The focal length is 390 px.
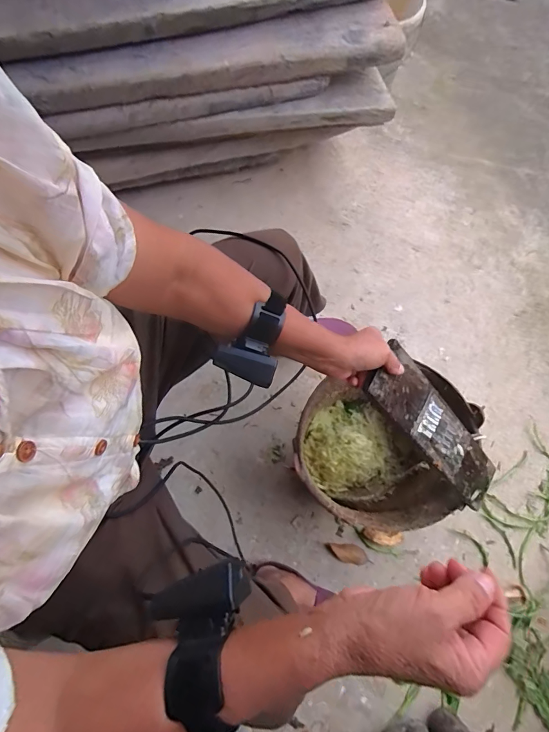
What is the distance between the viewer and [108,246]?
10.76 inches

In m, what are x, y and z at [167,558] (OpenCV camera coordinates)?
(-0.117, 0.211, 0.432)

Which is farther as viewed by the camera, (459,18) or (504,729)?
(459,18)

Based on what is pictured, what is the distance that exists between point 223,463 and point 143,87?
776 millimetres

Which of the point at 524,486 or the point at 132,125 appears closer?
the point at 132,125

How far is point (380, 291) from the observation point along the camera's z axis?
1038 millimetres

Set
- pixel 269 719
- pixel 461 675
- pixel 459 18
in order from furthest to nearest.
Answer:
pixel 459 18 → pixel 269 719 → pixel 461 675

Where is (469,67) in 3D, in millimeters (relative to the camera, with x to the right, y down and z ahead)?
(656, -1006, 1330)

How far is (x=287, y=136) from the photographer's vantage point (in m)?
0.968

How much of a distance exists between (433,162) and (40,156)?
1266 millimetres

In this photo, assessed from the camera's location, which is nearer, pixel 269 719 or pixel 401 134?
pixel 269 719

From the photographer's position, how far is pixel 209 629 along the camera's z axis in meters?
0.274

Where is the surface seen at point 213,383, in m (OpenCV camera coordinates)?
(-0.145, 0.042, 0.941)

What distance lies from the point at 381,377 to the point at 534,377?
72.0 centimetres

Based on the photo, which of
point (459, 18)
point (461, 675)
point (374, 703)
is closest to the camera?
point (461, 675)

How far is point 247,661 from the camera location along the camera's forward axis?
0.817 feet

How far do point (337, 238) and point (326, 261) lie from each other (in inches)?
3.38

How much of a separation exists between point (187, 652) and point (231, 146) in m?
1.004

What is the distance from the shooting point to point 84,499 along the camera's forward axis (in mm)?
302

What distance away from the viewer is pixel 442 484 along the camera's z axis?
2.652 ft

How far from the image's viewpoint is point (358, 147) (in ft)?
3.877

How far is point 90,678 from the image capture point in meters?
0.264

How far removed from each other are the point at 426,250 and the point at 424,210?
135 millimetres
